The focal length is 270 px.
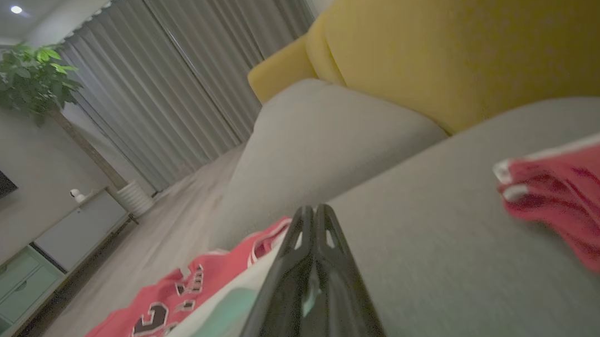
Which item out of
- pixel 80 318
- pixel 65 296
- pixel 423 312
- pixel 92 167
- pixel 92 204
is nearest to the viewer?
pixel 423 312

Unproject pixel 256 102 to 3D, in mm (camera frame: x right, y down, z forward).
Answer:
(-539, -812, 3530)

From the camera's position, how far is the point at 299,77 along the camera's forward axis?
2621 mm

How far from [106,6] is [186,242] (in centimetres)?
293.8

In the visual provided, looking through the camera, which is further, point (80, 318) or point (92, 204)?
point (92, 204)

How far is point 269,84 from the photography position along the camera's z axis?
2690mm

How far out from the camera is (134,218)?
2.902 meters

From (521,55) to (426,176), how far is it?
0.920 feet

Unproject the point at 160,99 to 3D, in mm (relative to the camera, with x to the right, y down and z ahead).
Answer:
(-1673, -820, 3446)

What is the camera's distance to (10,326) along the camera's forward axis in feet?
4.907

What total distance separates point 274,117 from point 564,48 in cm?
110.9

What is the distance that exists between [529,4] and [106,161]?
364.4 centimetres

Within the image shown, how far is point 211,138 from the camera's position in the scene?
11.935 ft

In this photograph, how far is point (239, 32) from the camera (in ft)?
10.776

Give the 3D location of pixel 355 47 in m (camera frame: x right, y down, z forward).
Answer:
(0.190, -0.411, 0.965)

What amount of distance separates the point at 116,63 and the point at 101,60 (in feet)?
0.511

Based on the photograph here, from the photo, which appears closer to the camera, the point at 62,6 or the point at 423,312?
the point at 423,312

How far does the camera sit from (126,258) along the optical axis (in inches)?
80.39

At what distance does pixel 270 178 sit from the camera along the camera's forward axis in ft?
2.055

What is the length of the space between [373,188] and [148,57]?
3692 millimetres

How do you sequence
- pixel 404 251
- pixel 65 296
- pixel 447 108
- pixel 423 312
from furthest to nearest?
pixel 65 296 > pixel 447 108 > pixel 404 251 > pixel 423 312

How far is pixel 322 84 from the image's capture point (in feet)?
5.138

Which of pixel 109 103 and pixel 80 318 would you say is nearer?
pixel 80 318
